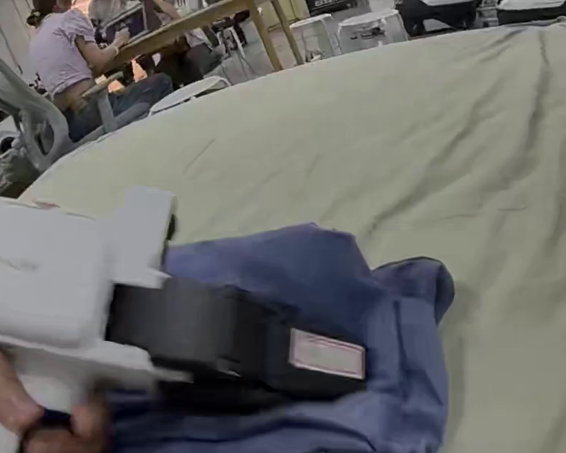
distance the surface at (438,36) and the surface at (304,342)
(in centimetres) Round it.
My estimate is 95 cm.
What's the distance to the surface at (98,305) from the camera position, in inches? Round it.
6 in, roughly.
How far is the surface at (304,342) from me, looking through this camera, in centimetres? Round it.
The surface at (304,342) sits about 18 cm away.
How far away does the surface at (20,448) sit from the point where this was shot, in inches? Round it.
Depth: 6 in.
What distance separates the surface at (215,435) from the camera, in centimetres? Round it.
The depth is 18 cm.
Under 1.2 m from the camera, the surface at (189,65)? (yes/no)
no
